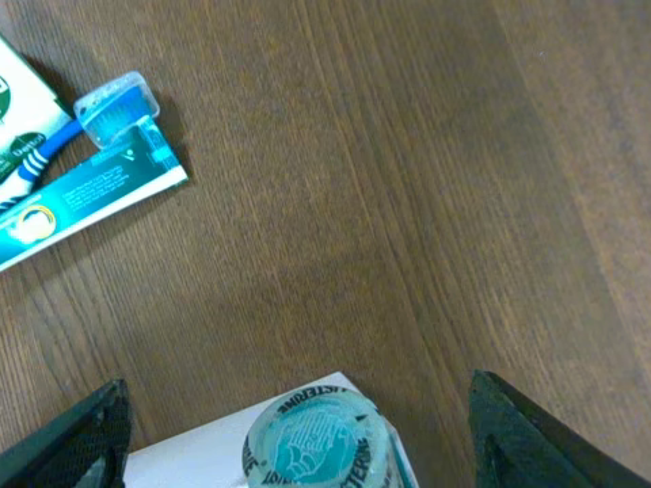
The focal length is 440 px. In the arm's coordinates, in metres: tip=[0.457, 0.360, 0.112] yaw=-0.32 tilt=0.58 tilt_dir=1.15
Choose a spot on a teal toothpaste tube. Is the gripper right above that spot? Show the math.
Teal toothpaste tube: at (134, 168)
Where the gripper would land: (282, 402)
Error right in the image ≈ -0.064 m
Error up in the image ≈ 0.086 m
Image right, in the arm's axes = (cos(yaw), sin(yaw)) = (cos(-0.32), sin(-0.32)) = (0.949, -0.315)
Image up, in the arm's axes = (-sin(yaw), cos(yaw)) = (0.315, 0.949)
Move = error right × image right + error up × image up = -0.064 × (0.949, -0.315) + 0.086 × (0.315, 0.949) = (-0.034, 0.102) m
Goal = tip + move = (0.457, 0.360) + (-0.034, 0.102) = (0.423, 0.462) m
Length of the move = √((-0.034)² + 0.102²) = 0.108 m
Lined up (within 0.02 m)? 0.108 ≥ 0.02, so no
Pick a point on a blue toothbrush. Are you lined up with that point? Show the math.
Blue toothbrush: at (120, 103)
Where the gripper would land: (282, 402)
Error right in the image ≈ -0.072 m
Error up in the image ≈ 0.116 m
Image right, in the arm's axes = (cos(yaw), sin(yaw)) = (cos(-0.32), sin(-0.32)) = (0.949, -0.315)
Image up, in the arm's axes = (-sin(yaw), cos(yaw)) = (0.315, 0.949)
Move = error right × image right + error up × image up = -0.072 × (0.949, -0.315) + 0.116 × (0.315, 0.949) = (-0.032, 0.133) m
Goal = tip + move = (0.457, 0.360) + (-0.032, 0.133) = (0.425, 0.493) m
Length of the move = √((-0.032)² + 0.133²) = 0.137 m
Lined up (within 0.02 m)? 0.137 ≥ 0.02, so no
